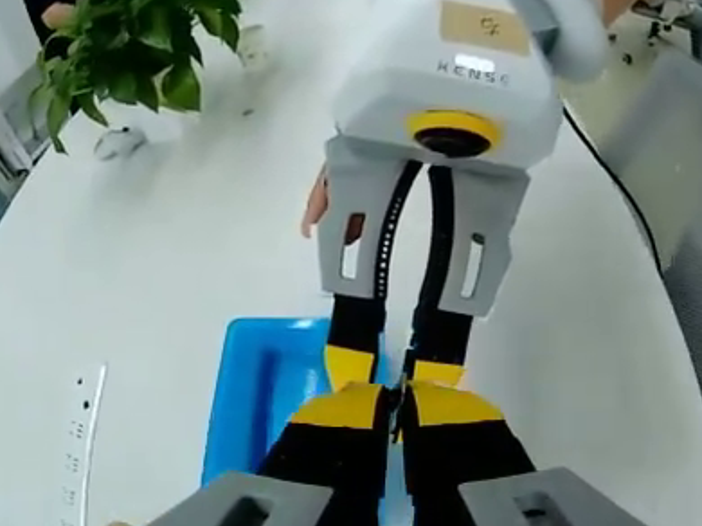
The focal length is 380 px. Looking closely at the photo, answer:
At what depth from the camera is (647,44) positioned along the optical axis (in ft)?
5.400

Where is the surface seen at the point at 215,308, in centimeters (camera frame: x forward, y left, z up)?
(36.4, 13.7, -4.9)

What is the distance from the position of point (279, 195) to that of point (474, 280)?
1.078 feet

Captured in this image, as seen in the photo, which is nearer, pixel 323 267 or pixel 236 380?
pixel 323 267

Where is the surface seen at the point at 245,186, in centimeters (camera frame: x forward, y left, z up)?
(46.0, 13.4, 9.3)

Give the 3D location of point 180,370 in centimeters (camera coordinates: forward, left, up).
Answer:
(33.2, 16.5, -10.7)

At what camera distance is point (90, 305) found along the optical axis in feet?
1.326

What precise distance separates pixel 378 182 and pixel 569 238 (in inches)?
10.26

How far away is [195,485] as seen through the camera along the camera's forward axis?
0.869ft

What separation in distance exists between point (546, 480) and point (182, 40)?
0.565 m

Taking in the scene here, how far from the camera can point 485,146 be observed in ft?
0.332

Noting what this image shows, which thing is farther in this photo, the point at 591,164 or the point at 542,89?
the point at 591,164

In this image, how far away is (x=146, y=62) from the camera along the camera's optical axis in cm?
40.7

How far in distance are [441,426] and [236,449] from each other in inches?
9.15

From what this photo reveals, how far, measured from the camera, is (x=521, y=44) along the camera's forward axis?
81 millimetres

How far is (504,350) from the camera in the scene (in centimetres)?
28.0

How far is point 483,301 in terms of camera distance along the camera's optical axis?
0.148 m

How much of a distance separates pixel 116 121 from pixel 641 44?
288.9cm

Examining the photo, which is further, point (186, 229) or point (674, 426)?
point (186, 229)

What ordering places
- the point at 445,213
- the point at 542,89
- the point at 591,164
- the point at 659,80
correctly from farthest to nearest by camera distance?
1. the point at 591,164
2. the point at 659,80
3. the point at 445,213
4. the point at 542,89

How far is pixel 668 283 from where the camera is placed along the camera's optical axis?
29.3 centimetres

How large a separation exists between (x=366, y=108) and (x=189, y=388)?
1.027 feet

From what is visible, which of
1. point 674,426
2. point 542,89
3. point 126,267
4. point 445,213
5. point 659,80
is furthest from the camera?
point 126,267
